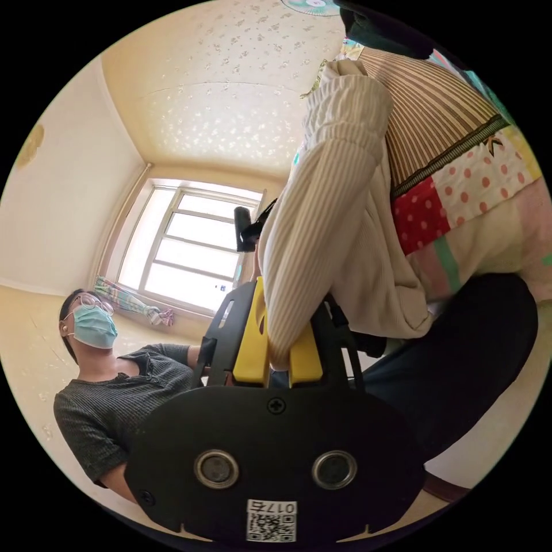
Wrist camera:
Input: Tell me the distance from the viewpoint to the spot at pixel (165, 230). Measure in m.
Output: 1.890 m
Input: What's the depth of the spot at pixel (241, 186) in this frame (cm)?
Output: 190.3 cm
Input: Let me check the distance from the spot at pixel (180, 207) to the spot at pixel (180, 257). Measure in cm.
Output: 77.2 cm
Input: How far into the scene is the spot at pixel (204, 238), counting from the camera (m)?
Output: 1.956 m
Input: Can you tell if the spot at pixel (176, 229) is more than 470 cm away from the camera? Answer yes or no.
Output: no
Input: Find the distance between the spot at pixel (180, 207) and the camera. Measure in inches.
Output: 77.4 in
